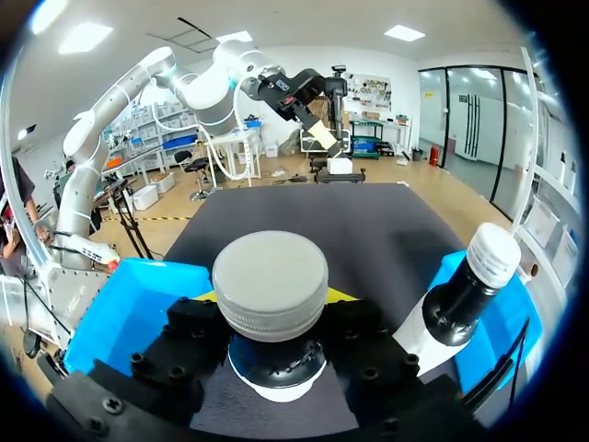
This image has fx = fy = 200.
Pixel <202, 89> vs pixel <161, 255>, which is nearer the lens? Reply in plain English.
The closer one is pixel <202, 89>.
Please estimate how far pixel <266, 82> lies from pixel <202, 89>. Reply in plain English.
I get 0.15m.
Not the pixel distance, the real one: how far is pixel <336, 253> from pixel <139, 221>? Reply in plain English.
I get 2.51m.
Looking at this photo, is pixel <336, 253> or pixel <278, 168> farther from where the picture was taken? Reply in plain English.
Pixel <278, 168> lies farther out.
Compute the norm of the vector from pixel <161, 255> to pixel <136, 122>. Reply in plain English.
Around 3.90m, point to point.
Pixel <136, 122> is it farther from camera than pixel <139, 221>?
Yep
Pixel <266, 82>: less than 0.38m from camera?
Yep
